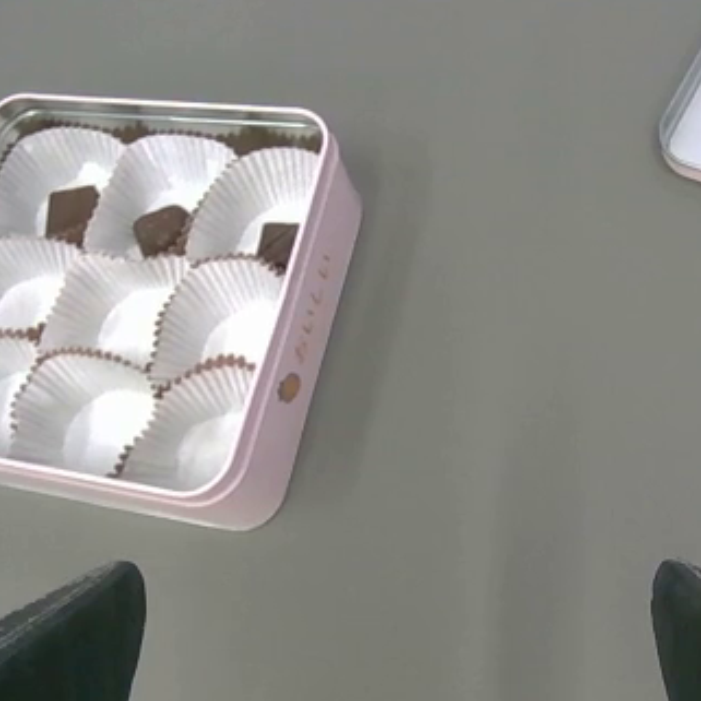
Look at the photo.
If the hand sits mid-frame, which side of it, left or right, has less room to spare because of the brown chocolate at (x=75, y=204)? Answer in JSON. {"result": "left"}
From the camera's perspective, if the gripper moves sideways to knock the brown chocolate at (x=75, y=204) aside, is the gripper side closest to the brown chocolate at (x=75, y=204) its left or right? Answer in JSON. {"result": "left"}
